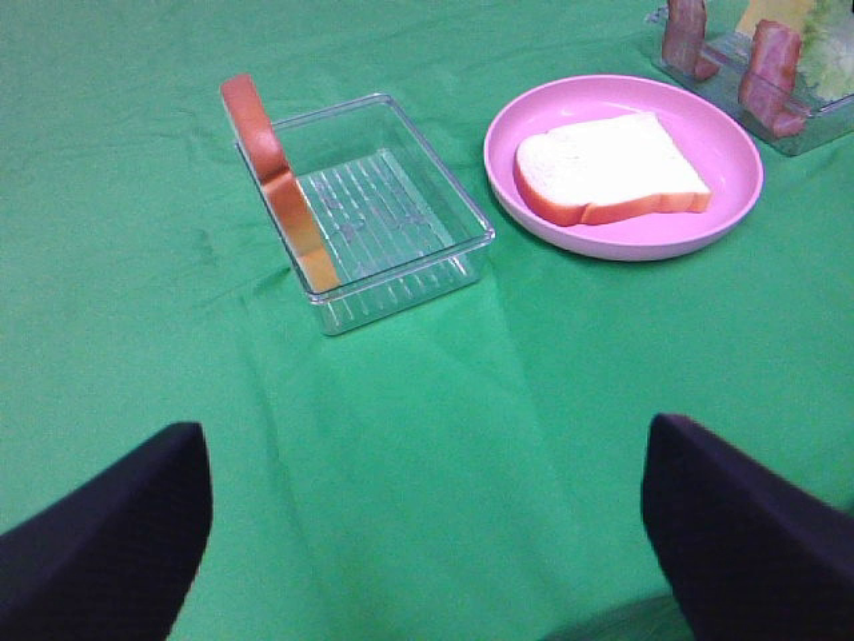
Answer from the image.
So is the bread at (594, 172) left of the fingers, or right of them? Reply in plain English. To line up with the bread at (594, 172), the gripper must shift right.
